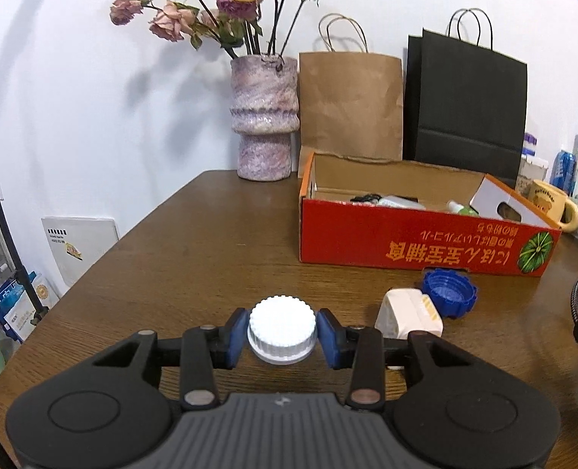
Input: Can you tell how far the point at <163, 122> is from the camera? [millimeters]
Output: 610
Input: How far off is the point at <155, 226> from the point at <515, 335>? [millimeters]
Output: 446
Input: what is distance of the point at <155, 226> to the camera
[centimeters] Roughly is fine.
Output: 37
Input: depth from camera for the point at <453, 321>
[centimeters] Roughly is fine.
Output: 21
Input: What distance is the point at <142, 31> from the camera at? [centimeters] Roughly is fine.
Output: 50
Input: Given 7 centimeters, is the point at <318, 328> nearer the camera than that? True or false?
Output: false
